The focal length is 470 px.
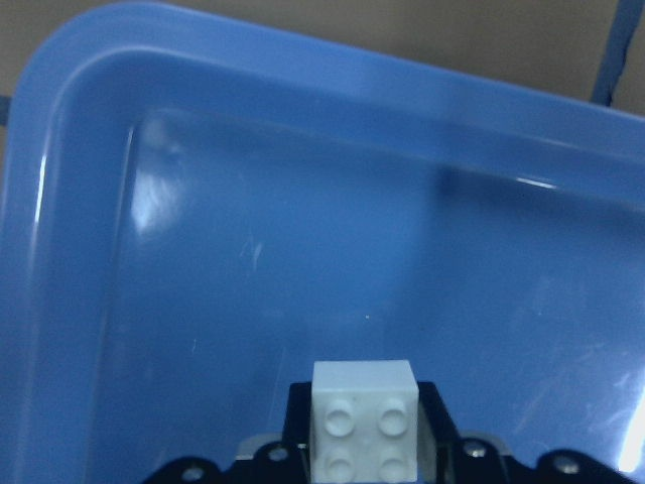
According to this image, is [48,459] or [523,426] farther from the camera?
[523,426]

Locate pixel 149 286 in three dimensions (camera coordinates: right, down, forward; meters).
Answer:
(-0.061, 0.015, 0.164)

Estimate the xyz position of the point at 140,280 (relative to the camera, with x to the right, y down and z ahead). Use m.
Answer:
(-0.064, 0.013, 0.163)

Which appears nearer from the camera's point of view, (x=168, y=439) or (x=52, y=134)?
(x=52, y=134)

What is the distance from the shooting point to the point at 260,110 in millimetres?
148

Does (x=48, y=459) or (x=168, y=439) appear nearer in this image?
(x=48, y=459)

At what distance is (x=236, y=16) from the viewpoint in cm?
15.4

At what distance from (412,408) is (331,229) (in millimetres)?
65

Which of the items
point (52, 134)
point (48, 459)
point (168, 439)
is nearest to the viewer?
point (52, 134)

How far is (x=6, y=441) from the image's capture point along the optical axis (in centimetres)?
13.7

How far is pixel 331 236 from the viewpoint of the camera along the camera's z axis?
167 mm

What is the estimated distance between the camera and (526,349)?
181 millimetres

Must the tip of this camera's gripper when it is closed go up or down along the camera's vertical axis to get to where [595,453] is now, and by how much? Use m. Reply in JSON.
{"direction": "down", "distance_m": 0.028}

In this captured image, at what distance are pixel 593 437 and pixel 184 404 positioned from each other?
16.3 centimetres

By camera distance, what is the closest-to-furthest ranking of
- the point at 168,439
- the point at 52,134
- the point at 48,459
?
1. the point at 52,134
2. the point at 48,459
3. the point at 168,439

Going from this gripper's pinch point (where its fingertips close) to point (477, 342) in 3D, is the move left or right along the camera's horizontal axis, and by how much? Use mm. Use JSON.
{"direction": "right", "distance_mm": 46}

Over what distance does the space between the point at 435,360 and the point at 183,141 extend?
0.12m

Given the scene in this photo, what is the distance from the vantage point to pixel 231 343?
17.0 centimetres

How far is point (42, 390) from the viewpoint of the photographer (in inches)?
5.59

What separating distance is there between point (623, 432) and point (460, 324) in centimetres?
8.6

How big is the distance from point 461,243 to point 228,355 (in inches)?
3.71

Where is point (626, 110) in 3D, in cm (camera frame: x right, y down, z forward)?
(11.0, -4.9, 17.0)

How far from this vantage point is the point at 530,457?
0.618 ft

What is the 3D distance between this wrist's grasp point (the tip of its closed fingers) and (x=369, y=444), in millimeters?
21

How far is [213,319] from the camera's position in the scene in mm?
168

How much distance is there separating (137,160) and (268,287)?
0.06m

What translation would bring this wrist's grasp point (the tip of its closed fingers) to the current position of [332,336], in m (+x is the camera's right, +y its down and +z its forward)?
(-0.010, -0.023, 0.012)
